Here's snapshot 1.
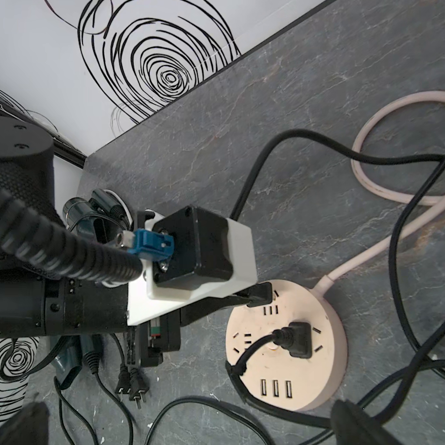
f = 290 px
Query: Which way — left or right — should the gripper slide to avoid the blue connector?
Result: right
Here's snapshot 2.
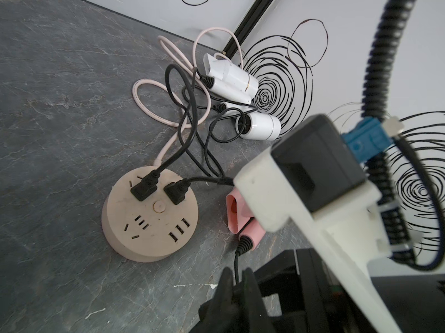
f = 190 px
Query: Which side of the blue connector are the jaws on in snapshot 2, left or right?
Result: left
